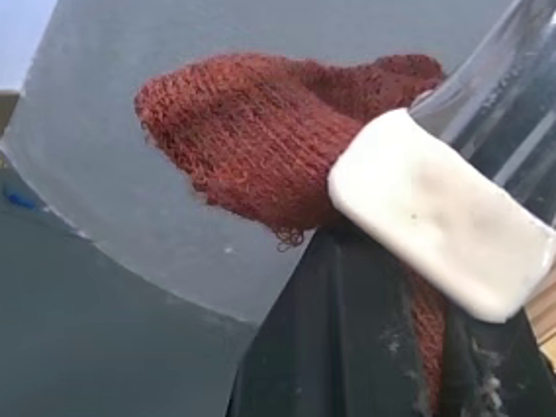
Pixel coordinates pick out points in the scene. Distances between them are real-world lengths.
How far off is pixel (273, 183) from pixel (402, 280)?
0.017 metres.
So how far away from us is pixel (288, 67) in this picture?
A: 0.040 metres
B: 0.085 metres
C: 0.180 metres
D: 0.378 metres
B
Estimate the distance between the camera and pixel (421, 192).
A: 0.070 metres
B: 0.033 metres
A
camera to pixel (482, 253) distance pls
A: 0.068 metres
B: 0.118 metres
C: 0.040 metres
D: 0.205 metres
A
